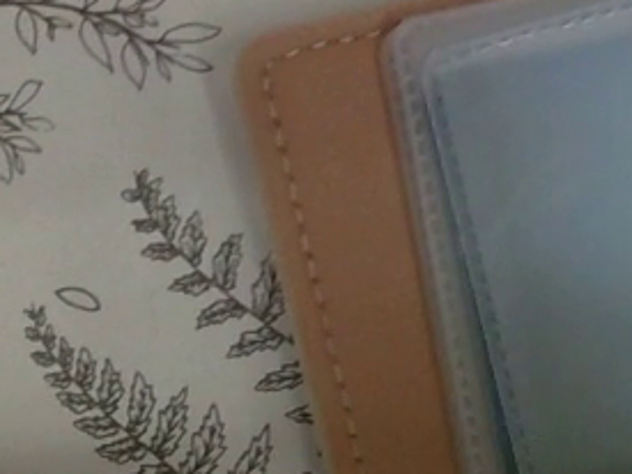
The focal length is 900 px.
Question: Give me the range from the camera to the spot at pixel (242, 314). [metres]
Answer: 0.104

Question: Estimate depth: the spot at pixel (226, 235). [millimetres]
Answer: 103

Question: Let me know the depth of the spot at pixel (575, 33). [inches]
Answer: 4.0

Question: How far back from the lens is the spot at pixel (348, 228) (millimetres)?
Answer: 102

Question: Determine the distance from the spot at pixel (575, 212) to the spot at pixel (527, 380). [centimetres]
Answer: 1.9

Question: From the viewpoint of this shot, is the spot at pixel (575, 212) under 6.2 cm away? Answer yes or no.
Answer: no

